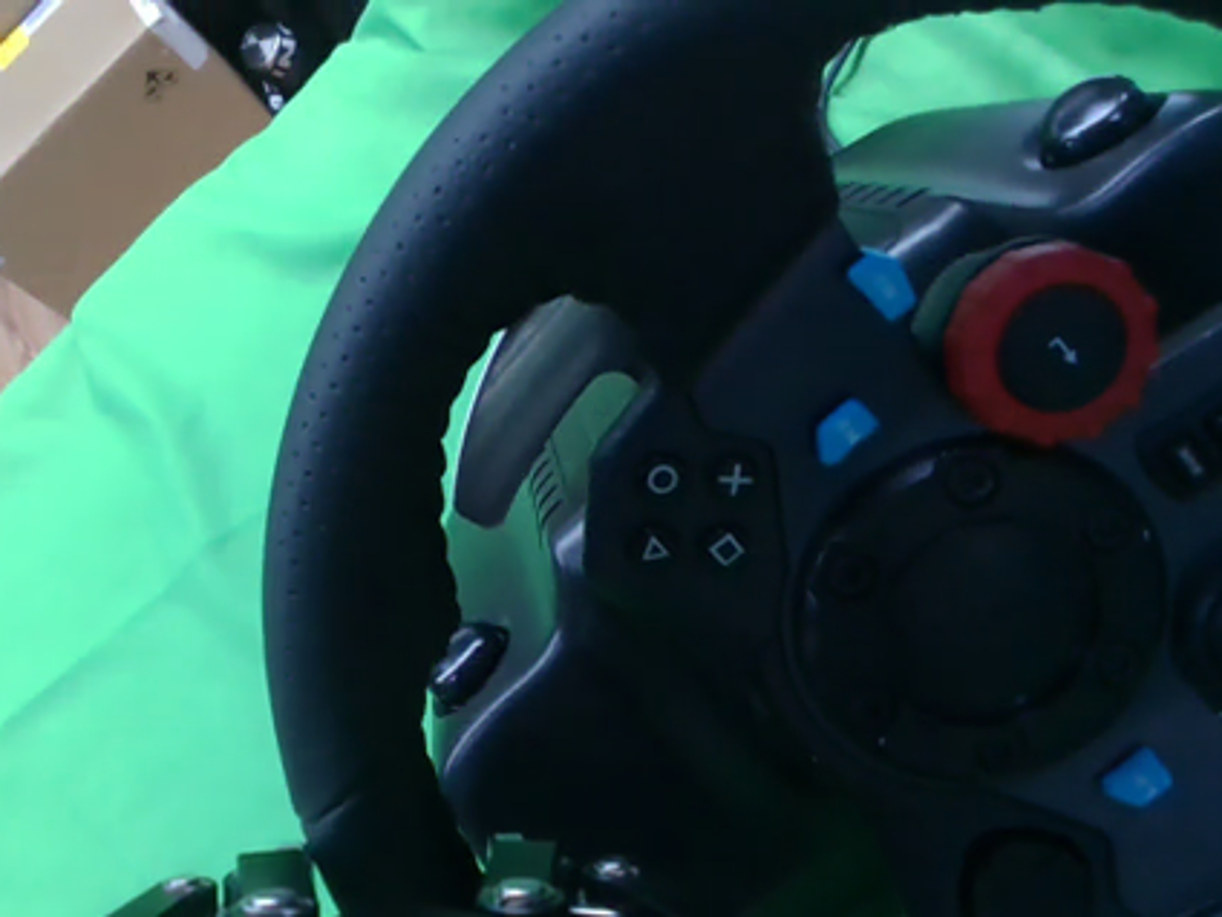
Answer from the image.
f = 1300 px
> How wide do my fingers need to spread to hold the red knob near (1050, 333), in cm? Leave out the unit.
3.7
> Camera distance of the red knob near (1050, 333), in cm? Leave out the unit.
23.3
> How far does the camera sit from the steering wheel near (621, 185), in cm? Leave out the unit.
22.1
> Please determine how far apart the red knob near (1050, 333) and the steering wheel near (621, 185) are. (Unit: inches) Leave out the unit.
3.2
